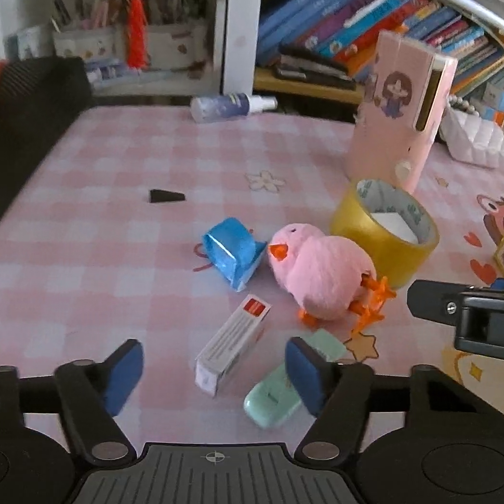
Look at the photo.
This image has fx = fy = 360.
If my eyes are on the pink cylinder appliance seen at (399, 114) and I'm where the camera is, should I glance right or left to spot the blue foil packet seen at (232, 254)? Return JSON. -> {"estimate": "left"}
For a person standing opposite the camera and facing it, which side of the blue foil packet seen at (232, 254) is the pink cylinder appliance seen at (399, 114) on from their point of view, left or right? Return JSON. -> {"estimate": "left"}
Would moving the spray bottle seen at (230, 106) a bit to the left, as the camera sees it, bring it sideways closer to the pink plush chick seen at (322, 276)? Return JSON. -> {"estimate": "no"}
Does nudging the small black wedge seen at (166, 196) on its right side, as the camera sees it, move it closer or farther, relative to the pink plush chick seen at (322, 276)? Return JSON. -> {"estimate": "farther"}
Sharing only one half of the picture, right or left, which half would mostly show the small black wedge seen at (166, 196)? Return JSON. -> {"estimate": "left"}
